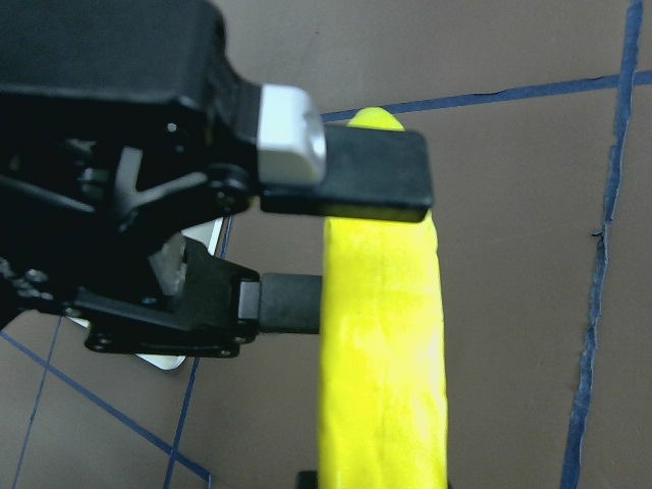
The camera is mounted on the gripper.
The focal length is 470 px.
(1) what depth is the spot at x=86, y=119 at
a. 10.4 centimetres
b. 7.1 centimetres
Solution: b.
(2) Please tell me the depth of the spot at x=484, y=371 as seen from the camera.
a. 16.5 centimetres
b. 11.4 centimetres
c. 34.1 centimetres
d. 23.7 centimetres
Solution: c.
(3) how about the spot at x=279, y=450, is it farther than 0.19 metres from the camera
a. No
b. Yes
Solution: b.
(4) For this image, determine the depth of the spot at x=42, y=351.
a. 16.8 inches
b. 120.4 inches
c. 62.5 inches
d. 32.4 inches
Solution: d.
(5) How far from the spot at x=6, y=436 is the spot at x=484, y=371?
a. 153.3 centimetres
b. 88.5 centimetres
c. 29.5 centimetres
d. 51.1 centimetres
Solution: b.
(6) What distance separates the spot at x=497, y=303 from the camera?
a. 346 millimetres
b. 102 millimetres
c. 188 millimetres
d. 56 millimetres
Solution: a.
